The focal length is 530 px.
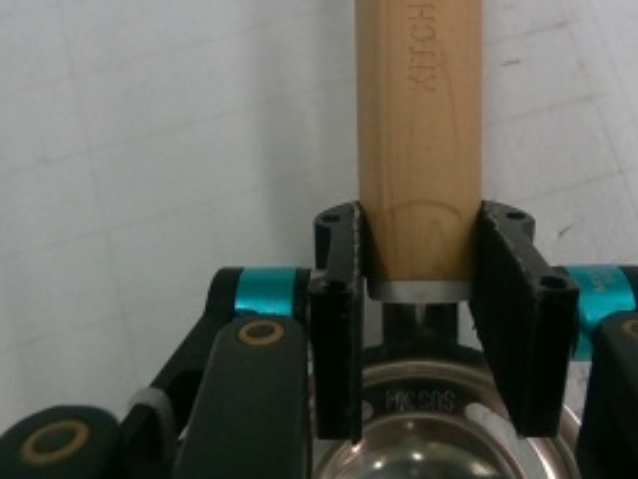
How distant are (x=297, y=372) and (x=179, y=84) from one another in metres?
0.091

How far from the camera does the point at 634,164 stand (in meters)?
0.117

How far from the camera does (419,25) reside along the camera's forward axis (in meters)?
0.089

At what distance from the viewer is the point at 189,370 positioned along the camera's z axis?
0.072 m

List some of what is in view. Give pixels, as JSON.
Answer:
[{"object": "steel bowl", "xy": [433, 472]}]

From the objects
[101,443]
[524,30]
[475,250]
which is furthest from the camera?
[524,30]

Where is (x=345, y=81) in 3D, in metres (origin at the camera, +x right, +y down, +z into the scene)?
(0.007, -0.037, 0.125)

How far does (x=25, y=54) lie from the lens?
0.439 feet

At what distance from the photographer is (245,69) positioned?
0.128 meters

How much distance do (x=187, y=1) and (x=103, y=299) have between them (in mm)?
74

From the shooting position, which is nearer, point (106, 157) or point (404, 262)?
point (404, 262)

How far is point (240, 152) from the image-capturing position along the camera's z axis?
125 mm

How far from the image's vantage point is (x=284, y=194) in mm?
123

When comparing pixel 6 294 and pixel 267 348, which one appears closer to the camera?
pixel 267 348

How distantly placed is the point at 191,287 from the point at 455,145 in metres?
0.067

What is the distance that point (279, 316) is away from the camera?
72 millimetres

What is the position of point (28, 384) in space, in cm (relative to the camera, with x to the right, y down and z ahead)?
(-6.3, 3.2, 12.3)
